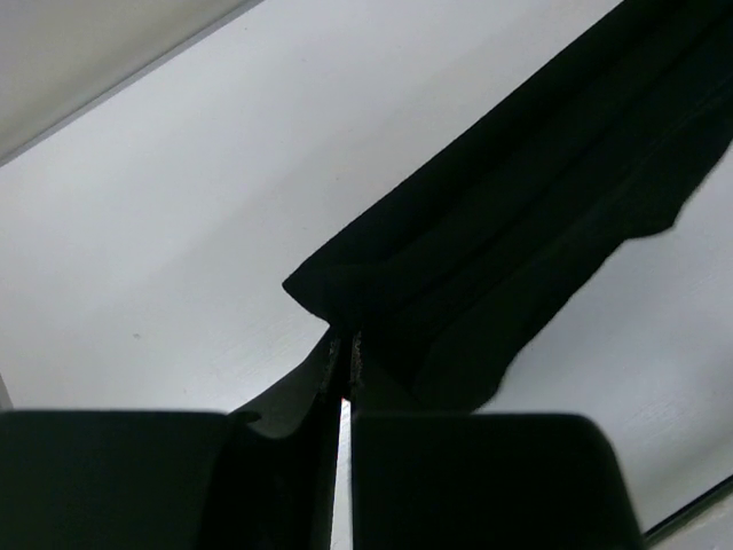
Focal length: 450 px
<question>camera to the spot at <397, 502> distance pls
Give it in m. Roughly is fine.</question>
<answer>0.03m.</answer>
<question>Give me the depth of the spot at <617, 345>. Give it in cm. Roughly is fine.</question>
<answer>43cm.</answer>
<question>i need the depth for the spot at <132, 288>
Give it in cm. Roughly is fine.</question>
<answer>49cm.</answer>
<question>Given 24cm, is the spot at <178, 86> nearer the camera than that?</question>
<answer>Nope.</answer>
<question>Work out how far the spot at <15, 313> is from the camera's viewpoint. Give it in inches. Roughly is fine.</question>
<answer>20in.</answer>
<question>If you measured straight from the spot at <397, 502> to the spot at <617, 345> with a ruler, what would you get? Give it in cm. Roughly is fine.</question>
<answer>46cm.</answer>
